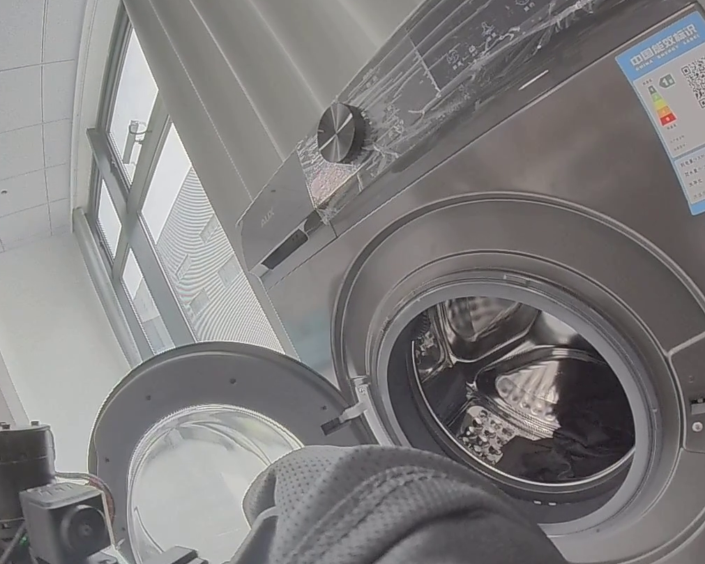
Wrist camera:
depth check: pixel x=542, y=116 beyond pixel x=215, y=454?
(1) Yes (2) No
(2) No

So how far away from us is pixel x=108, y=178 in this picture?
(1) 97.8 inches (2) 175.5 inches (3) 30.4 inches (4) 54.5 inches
(1) 97.8 inches

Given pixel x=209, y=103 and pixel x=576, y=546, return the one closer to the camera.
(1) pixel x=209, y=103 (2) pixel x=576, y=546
(2) pixel x=576, y=546

